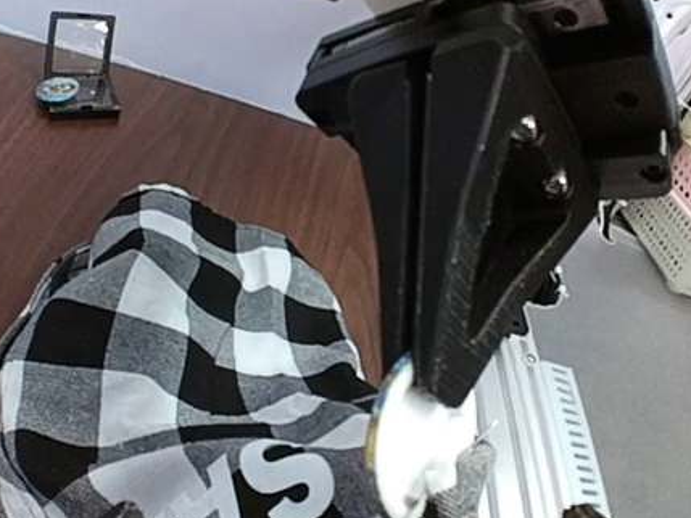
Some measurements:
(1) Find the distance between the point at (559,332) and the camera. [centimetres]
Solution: 50.2 centimeters
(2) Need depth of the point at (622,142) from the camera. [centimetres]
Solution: 13.1 centimeters
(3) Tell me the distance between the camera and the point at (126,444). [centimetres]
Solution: 21.3 centimeters
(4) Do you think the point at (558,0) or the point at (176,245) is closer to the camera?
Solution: The point at (558,0)
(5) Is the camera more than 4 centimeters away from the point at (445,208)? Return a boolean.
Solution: True
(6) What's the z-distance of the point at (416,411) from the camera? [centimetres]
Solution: 10.8 centimeters
